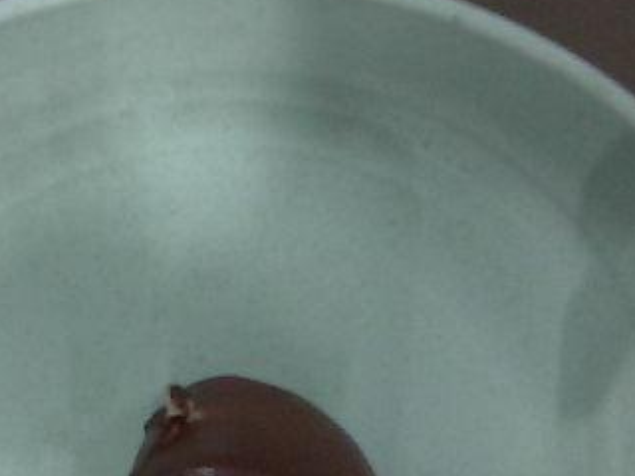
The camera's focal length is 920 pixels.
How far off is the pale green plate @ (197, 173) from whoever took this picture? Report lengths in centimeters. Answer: 15 cm
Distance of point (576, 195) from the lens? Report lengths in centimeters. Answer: 16 cm
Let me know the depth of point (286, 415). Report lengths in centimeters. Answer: 15 cm
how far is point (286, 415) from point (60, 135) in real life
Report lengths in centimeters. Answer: 6 cm
